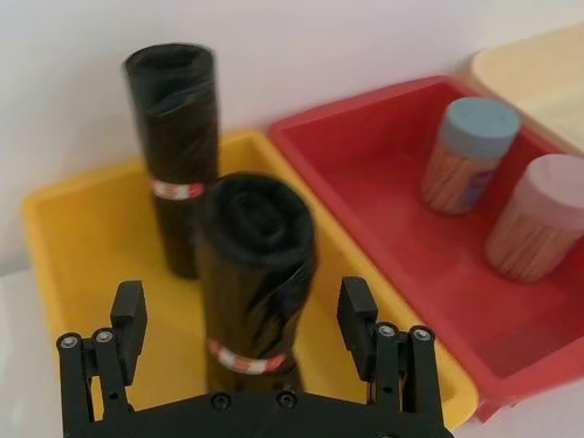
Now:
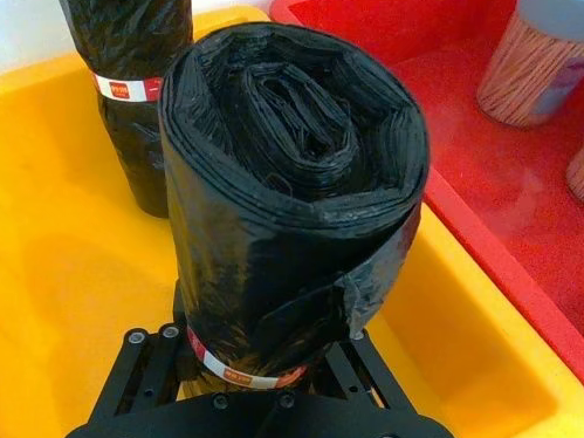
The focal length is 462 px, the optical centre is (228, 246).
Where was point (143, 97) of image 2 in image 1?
[185, 196]
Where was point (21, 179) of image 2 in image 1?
[81, 249]
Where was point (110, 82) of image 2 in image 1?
[164, 185]
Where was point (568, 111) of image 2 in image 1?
[485, 204]
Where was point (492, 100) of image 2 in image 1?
[429, 194]
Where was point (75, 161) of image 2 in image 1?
[121, 236]
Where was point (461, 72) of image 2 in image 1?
[409, 172]
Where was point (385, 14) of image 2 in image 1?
[350, 133]
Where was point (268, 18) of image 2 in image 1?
[266, 137]
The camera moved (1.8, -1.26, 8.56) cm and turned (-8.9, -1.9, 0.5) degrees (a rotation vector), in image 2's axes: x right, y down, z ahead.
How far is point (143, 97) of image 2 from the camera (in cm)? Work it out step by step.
Match in image 1: (185, 196)
Lens distortion: small
Corrected for the turn = (185, 196) rotated by (8.9, 1.9, -0.5) degrees = (199, 122)
Shift in x = 199 − 143 = 56 px
Pixels from centre = 199 − 228 = -29 px
Depth = (focal length × move right − pixels from centre × move ahead) ÷ shift = (462 × 1.8 − (-29) × 8.56) ÷ 56 = (831.6 − (-248.24)) ÷ 56 = 1079.84 ÷ 56 = 19.3 cm
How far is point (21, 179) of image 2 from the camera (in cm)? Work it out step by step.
Match in image 1: (81, 249)
Lens distortion: small
Corrected for the turn = (81, 249) rotated by (8.9, 1.9, -0.5) degrees = (96, 178)
Shift in x = 96 − 21 = 75 px
Pixels from centre = 96 − 228 = -132 px
Depth = (focal length × move right − pixels from centre × move ahead) ÷ shift = (462 × 1.8 − (-132) × 8.56) ÷ 75 = (831.6 − (-1129.92)) ÷ 75 = 1961.52 ÷ 75 = 26.2 cm
